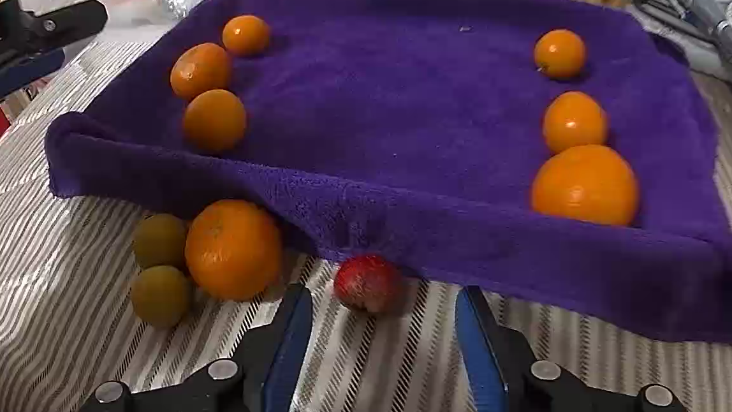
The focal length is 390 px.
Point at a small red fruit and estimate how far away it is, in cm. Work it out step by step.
Pixel: (367, 283)
Edges: (339, 270), (397, 296)
Apparent span = sqrt((397 - 339)^2 + (296 - 270)^2) = 64 px
True span ≈ 2.2 cm
Distance from the camera = focal length * true span / apparent span = 390 * 2.2 / 64 = 13.4 cm
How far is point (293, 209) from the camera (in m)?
0.141
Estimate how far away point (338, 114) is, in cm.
20.9
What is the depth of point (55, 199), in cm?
19.3
